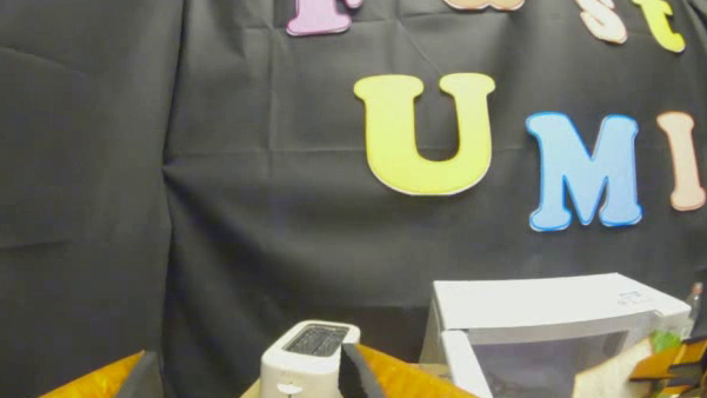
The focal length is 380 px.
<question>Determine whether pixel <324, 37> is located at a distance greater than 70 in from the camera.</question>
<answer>no</answer>
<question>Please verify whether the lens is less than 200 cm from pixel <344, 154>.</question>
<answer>yes</answer>
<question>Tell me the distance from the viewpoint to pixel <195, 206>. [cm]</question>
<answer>~90 cm</answer>
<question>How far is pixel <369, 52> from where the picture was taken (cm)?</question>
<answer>~94 cm</answer>
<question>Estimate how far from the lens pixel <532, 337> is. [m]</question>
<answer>~0.45 m</answer>
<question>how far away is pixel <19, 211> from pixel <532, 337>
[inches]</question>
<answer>~33 in</answer>
